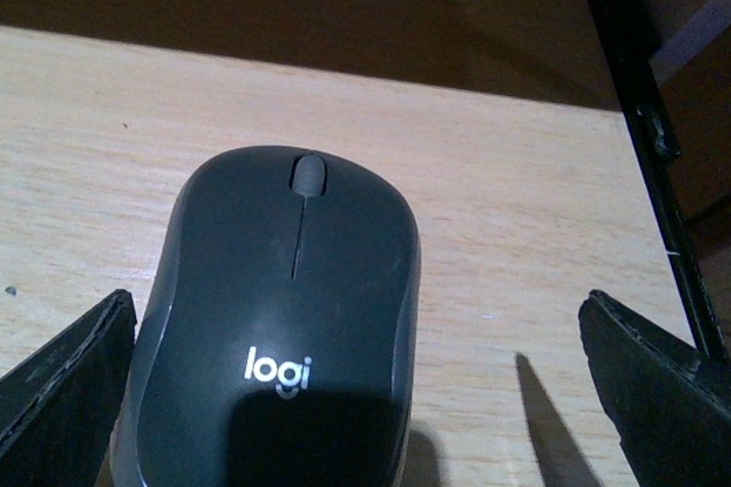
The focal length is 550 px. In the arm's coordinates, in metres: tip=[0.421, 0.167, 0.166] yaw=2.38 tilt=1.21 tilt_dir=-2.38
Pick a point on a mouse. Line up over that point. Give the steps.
Mouse: pixel (280, 348)
Going straight down, the gripper lands at: (351, 312)
Gap right in the picture: about -0.013 m
Gap up in the picture: about -0.008 m
Picture right, in the arm's axes = (cos(yaw), sin(yaw)) = (cos(2.38), sin(2.38)) = (-0.724, 0.690)
Picture up, in the arm's axes = (-sin(yaw), cos(yaw)) = (-0.690, -0.724)
Move = gap right * picture right + gap up * picture up = -0.013 * (-0.724, 0.690) + (-0.008) * (-0.690, -0.724) = (0.015, -0.003) m
New position = tip + move = (0.421, 0.167) + (0.015, -0.003) = (0.436, 0.164) m
Distance to move = sqrt(0.015^2 + (-0.003)^2) = 0.015 m
Lined up to begin with (within 0.02 m)? 0.015 < 0.02, so yes
